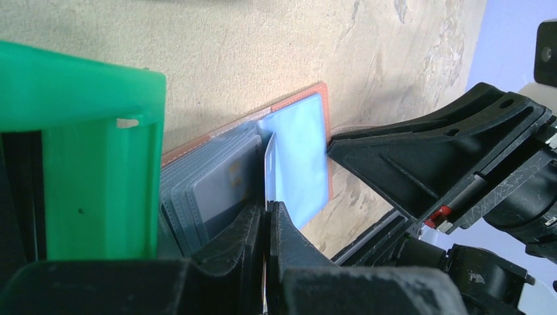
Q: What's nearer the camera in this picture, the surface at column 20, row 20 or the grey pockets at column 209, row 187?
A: surface at column 20, row 20
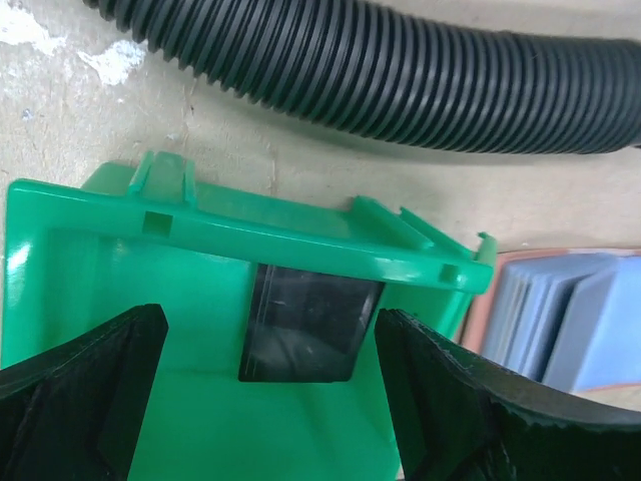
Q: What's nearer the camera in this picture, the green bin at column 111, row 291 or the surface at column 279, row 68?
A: surface at column 279, row 68
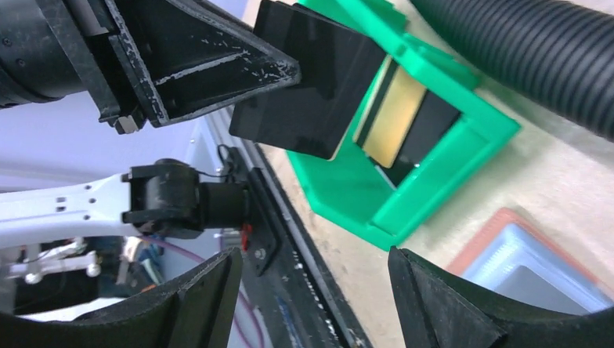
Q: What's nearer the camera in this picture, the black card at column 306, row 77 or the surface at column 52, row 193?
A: black card at column 306, row 77
